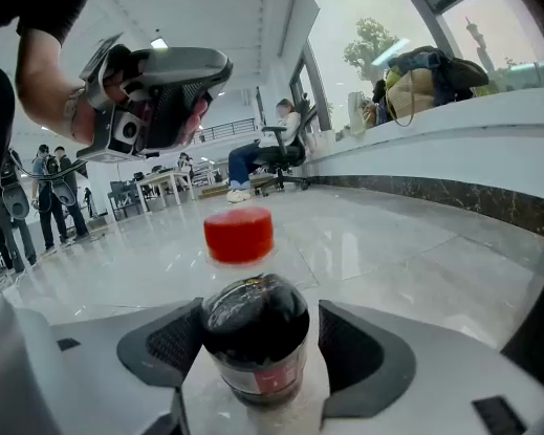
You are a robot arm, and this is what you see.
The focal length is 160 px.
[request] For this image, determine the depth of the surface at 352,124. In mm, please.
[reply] 916 millimeters
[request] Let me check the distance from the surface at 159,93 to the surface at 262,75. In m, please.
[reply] 4.315 meters
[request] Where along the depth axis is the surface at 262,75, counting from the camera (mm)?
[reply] 3018 millimeters
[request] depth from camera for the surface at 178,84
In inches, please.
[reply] 4.4 inches
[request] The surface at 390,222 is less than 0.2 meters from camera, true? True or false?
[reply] false
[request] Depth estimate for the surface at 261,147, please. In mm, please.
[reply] 1482 millimeters
